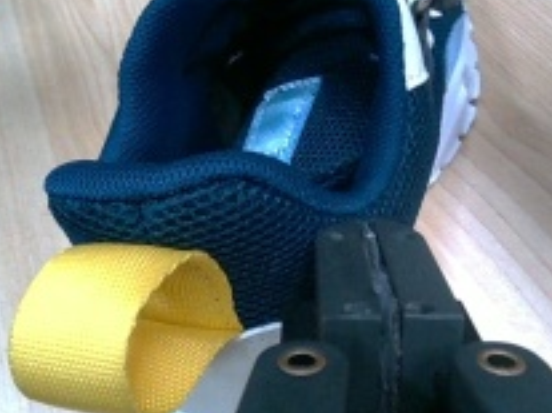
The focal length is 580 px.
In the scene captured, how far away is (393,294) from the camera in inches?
3.22

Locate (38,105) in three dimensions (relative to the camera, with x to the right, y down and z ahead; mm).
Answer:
(-107, -45, 271)

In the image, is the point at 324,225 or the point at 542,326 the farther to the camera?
the point at 542,326

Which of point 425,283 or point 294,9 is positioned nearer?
point 425,283

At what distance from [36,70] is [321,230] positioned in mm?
231

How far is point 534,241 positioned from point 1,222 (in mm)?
198

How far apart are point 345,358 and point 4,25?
30.7cm

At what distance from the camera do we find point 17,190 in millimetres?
242

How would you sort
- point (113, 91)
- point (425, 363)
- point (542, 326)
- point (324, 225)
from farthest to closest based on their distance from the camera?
1. point (113, 91)
2. point (542, 326)
3. point (324, 225)
4. point (425, 363)

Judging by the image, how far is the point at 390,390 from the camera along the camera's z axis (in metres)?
0.08

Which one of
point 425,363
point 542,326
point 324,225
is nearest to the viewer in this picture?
point 425,363

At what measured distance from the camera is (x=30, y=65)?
28.9 cm

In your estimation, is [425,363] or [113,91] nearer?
[425,363]

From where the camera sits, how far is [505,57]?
0.23 meters

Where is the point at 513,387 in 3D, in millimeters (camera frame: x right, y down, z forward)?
(28, 21, 64)

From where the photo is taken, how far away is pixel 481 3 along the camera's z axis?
0.25 m

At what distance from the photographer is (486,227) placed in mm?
190

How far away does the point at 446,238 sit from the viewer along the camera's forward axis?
0.625ft

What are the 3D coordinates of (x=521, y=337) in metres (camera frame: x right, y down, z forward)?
(0.073, 0.039, 0.166)

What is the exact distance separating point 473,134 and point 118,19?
18.5cm

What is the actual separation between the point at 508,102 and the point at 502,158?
0.092 ft

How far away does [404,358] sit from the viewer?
7.5 cm
